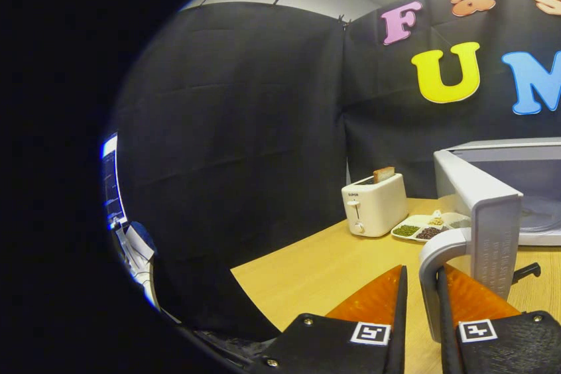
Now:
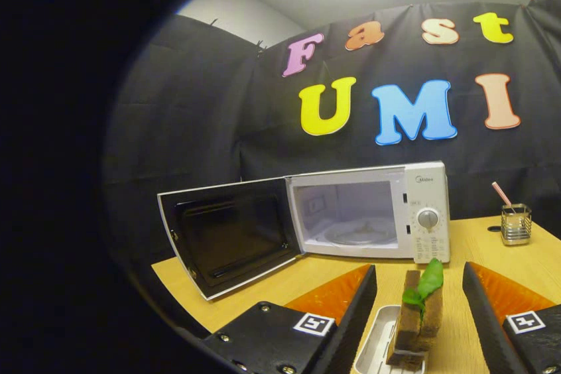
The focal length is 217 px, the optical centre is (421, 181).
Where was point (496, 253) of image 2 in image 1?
out of view
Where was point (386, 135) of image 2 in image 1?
[525, 104]
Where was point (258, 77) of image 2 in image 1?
[352, 47]
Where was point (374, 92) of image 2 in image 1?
[504, 58]
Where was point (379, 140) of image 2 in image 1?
[517, 109]
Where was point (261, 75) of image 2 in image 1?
[355, 45]
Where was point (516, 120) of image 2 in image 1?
out of view
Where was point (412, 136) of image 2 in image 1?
[553, 106]
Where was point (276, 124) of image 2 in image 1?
[387, 92]
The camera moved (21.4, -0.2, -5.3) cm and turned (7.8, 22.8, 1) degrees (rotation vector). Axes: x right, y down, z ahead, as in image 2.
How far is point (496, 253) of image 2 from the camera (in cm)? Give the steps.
Match in image 1: out of view, so can't triangulate
Depth by eye ≈ 46.8 cm
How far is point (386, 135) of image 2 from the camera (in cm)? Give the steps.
Match in image 1: (525, 104)
Lens distortion: too large to triangulate
Depth by eye ≈ 82.5 cm
